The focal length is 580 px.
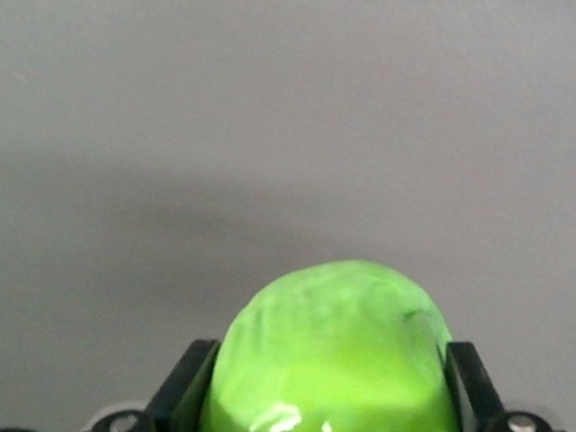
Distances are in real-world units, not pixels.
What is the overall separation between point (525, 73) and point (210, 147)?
0.265m

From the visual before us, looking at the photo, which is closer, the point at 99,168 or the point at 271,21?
the point at 271,21

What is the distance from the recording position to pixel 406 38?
44.5cm

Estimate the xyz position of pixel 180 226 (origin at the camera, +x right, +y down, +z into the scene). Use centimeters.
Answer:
(-9.0, 0.8, 50.9)

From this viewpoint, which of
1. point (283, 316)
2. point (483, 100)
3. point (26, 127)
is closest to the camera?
point (283, 316)

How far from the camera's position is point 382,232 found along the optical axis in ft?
1.606

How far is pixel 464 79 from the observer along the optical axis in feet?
1.470

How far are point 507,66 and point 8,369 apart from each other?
0.513 metres

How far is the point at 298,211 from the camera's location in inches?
19.42

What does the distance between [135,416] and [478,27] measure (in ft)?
1.333

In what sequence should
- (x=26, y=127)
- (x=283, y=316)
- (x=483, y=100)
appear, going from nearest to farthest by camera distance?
1. (x=283, y=316)
2. (x=483, y=100)
3. (x=26, y=127)

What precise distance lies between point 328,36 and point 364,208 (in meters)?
0.144

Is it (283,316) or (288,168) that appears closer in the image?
(283,316)

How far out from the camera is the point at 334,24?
0.449 metres

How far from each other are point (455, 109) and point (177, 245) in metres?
0.262

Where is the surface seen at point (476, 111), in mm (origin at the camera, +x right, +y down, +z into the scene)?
(153, -85, 453)

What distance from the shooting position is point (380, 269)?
15.1cm

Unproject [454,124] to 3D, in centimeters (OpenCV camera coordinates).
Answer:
(13.6, -7.4, 45.8)

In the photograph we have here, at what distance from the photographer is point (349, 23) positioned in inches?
17.63

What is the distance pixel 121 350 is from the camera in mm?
546

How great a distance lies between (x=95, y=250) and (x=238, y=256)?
124 millimetres

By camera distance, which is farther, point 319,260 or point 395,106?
point 319,260

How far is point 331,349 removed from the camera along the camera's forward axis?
0.409 ft
